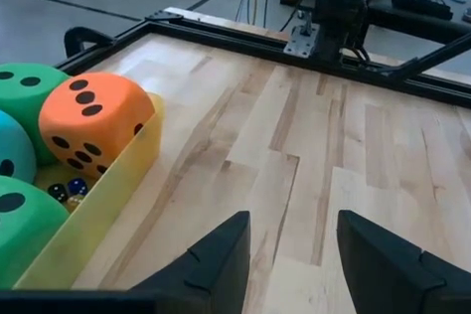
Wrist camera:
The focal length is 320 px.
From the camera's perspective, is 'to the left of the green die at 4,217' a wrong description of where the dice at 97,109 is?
Yes.

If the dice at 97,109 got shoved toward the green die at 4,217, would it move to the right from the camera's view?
No.

